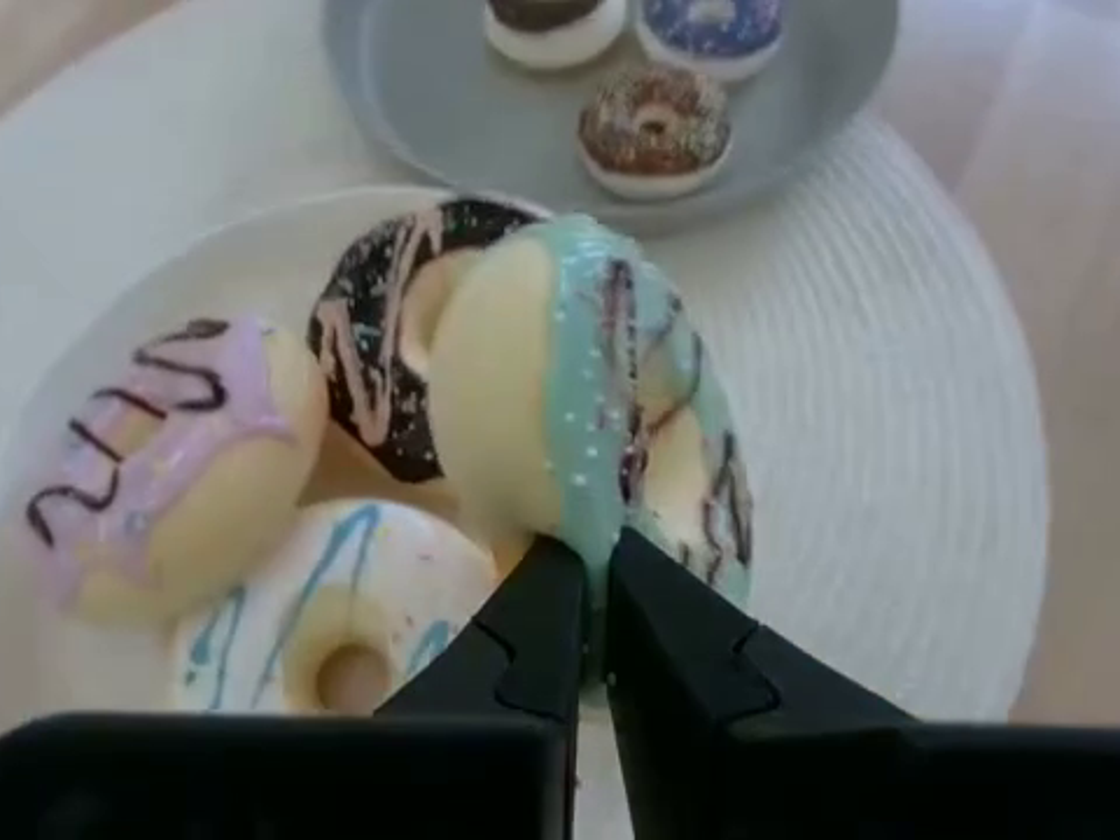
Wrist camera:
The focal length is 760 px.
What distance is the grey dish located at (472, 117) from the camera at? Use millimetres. ~261 mm
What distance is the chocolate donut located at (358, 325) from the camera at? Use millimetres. ~191 mm
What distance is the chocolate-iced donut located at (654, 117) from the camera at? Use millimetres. ~237 mm
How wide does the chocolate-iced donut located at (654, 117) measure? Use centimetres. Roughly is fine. ~5 cm
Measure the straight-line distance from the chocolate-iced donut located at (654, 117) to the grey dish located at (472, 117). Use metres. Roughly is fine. ~0.06 m
